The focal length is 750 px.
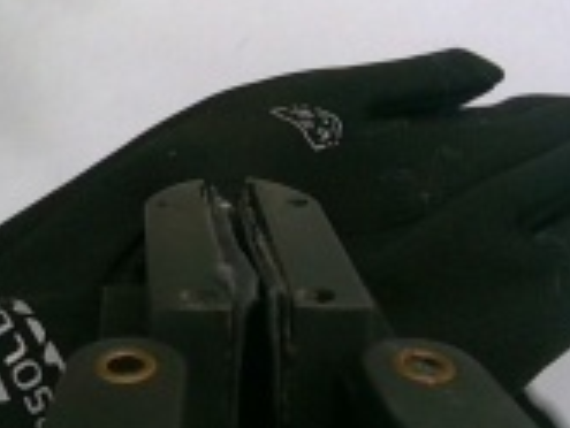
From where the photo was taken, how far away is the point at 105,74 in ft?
0.879

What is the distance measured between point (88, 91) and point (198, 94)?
0.040 meters

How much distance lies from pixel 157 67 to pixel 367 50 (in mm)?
80

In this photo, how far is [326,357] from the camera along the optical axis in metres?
0.082

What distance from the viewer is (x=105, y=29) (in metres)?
0.281

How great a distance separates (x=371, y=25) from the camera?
30.0 cm

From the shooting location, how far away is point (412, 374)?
0.247 ft

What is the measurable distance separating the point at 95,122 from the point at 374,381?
0.201 m

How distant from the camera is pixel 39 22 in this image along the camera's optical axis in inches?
10.96

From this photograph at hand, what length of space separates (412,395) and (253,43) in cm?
23.1

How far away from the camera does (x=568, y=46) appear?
305 mm

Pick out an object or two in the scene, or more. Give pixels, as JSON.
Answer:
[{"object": "black glove", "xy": [399, 153]}]

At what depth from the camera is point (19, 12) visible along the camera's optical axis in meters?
0.280

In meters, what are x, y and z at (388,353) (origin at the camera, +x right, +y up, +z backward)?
(0.010, -0.014, -0.078)

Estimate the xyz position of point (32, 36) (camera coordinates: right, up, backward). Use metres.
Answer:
(-0.096, 0.068, -0.274)
